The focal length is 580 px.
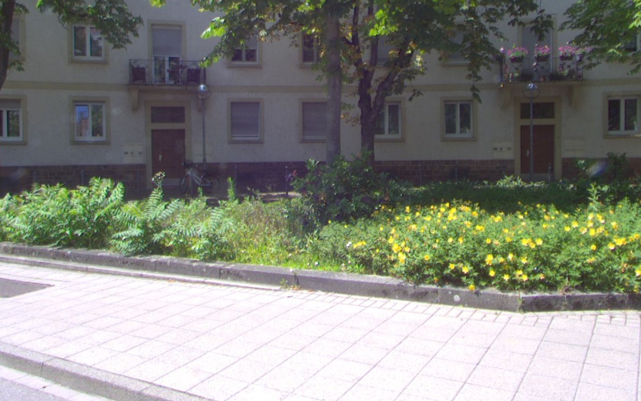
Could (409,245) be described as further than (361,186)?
No

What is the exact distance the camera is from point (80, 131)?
22166 millimetres

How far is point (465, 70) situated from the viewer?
956 inches

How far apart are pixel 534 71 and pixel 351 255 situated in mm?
20408

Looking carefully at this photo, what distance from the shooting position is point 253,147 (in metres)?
23.8

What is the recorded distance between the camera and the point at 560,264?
5.23m

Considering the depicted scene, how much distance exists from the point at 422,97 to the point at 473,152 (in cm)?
303

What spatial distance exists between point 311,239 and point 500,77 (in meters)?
19.4

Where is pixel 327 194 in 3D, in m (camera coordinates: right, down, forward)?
(0.09, -0.08, 7.81)

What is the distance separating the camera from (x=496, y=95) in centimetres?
2429

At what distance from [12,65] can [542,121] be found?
20034mm

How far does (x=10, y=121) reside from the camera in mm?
21094

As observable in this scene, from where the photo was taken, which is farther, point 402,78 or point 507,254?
point 402,78

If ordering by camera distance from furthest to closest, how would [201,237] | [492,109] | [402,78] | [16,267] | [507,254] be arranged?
[492,109] → [402,78] → [16,267] → [201,237] → [507,254]

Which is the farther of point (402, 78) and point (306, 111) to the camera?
point (306, 111)

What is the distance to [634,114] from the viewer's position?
24.1 metres

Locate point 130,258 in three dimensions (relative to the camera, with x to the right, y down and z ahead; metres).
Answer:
(-2.45, 0.71, 7.30)

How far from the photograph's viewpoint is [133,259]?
23.5 ft

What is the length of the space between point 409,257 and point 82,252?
4.59 metres

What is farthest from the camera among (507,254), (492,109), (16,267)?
(492,109)

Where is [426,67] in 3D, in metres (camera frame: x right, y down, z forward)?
(4.45, -5.39, 24.33)

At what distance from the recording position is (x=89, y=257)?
24.8 feet

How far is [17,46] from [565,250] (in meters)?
17.4
